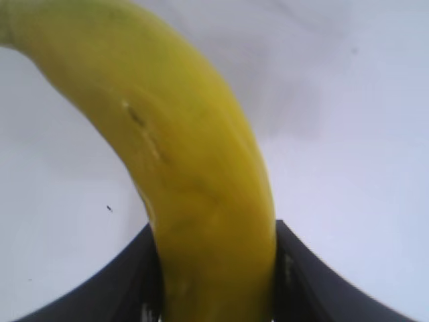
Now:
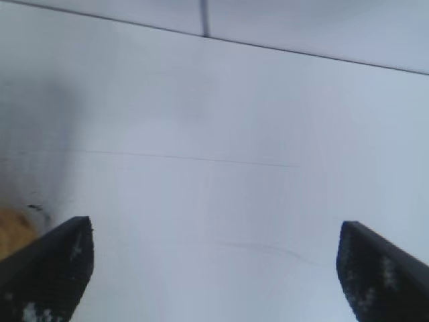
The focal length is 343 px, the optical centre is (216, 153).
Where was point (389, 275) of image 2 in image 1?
on the gripper
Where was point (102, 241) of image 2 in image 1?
out of view
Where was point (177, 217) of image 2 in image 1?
out of view
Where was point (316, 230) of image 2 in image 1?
out of view
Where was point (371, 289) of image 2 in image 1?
on the gripper
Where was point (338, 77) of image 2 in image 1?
out of view
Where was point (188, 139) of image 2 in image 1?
out of view
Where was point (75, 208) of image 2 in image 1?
out of view
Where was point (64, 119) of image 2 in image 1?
out of view
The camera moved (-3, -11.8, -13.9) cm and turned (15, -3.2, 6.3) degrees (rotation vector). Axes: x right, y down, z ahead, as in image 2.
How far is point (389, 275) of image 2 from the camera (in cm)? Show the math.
Same point in image 1: it moves with the camera, so can't triangulate
Depth by eye ≈ 9.2 cm
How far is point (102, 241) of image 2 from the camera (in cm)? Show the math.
Same point in image 1: out of view, so can't triangulate
Depth by eye ≈ 29.7 cm
